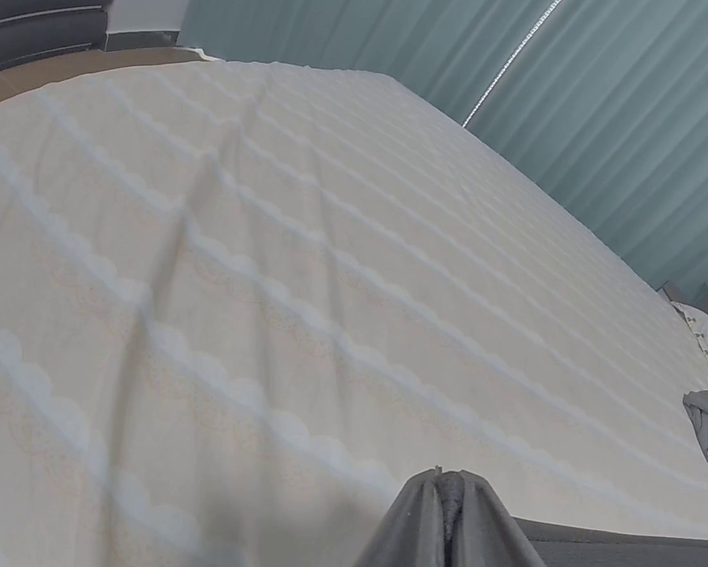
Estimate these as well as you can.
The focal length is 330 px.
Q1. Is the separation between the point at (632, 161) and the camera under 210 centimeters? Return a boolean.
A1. True

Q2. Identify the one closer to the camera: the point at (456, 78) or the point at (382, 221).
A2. The point at (382, 221)

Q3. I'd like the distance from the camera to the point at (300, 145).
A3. 41.5 centimeters

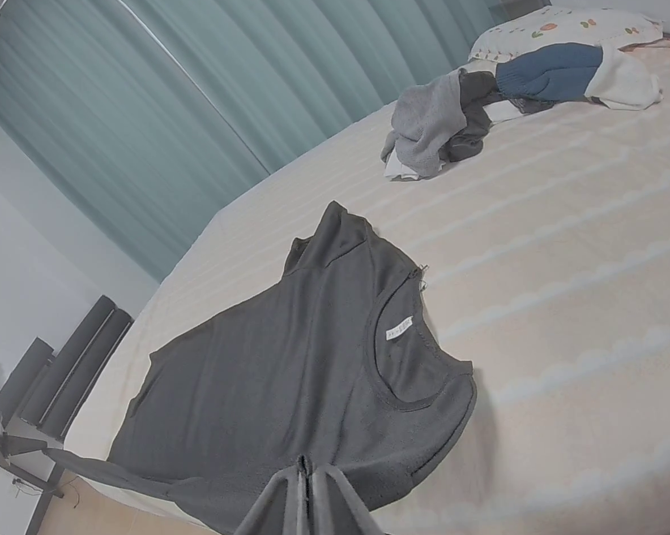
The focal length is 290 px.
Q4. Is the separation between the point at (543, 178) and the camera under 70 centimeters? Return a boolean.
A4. True

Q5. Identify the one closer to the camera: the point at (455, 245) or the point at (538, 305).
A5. The point at (538, 305)

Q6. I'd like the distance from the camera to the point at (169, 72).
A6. 143.5 centimeters

